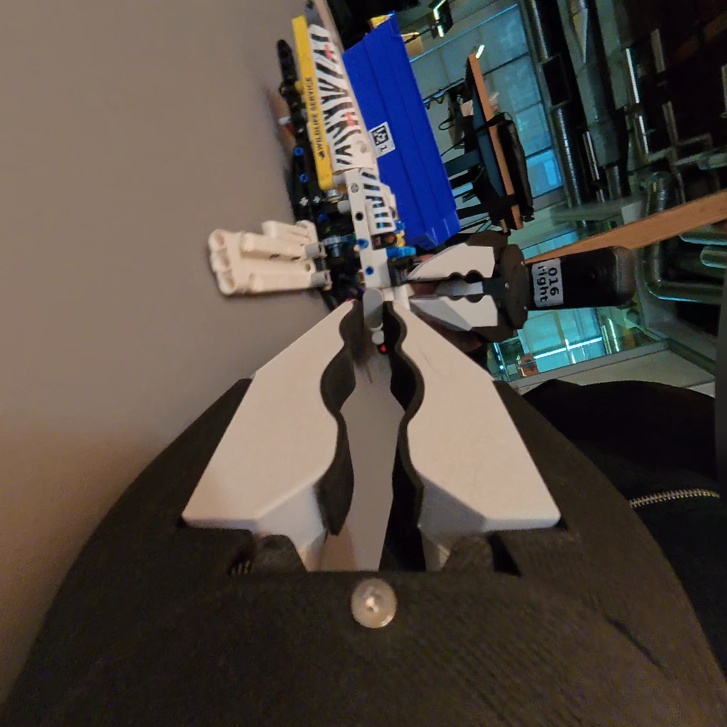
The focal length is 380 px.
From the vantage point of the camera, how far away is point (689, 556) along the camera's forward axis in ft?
0.784

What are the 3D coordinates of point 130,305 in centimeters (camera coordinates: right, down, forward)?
(-6.6, -1.7, 11.1)

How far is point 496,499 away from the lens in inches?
2.67

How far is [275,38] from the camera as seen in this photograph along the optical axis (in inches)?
12.18

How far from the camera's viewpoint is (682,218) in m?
2.460

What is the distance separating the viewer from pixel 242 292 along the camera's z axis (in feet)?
0.518

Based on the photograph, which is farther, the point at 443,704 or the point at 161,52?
the point at 161,52

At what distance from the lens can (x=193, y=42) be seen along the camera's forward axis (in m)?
0.182

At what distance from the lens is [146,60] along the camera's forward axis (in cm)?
14.6

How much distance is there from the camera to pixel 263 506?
6.8 cm

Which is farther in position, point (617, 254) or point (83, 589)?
point (617, 254)

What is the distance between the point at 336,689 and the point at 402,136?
0.601m

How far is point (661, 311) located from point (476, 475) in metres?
5.043

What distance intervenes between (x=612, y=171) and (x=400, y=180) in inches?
210.97

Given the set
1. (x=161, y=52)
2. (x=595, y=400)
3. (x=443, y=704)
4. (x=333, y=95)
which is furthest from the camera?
(x=595, y=400)

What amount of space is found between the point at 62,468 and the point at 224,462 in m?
0.037

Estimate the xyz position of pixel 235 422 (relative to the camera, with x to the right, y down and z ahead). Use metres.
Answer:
(-0.027, 0.012, 0.085)

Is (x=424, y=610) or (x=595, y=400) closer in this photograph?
(x=424, y=610)

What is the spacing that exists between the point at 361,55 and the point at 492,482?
2.106 ft

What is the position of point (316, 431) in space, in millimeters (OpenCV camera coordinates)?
(-10, 14, 82)

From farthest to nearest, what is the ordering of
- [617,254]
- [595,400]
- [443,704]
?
1. [595,400]
2. [617,254]
3. [443,704]

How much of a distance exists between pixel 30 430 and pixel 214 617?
60 millimetres

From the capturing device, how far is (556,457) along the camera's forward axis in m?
0.075
